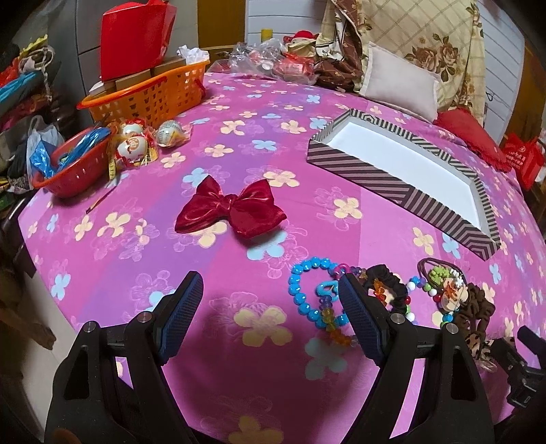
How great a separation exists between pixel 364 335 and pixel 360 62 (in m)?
1.115

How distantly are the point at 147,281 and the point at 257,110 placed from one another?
40.7 centimetres

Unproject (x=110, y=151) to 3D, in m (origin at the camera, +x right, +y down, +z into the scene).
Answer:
(-0.247, -0.112, 0.241)

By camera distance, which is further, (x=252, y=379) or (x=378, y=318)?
(x=252, y=379)

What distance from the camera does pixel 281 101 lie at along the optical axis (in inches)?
18.58

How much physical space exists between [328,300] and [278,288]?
0.139ft

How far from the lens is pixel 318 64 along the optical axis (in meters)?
0.736

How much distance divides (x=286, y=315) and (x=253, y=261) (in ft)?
0.185

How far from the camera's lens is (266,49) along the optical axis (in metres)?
0.732

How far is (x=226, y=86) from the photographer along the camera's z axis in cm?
54.3

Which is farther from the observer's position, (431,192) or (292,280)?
(431,192)

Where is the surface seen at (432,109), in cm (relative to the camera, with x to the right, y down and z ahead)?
(74.8, -52.4, 64.5)

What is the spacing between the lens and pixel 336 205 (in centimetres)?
23.5

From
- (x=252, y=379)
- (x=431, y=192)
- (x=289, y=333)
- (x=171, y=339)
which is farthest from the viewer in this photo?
(x=431, y=192)

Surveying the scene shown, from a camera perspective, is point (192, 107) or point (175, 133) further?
point (192, 107)

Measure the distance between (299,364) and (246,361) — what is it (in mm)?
39

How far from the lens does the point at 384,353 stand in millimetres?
59

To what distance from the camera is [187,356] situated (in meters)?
0.126

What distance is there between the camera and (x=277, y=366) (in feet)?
0.413

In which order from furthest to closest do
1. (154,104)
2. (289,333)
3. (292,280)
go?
(154,104), (292,280), (289,333)

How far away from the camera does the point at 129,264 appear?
0.172 meters

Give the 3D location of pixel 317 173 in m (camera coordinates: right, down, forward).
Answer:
(0.064, -0.067, 0.272)

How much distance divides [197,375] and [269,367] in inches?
2.11
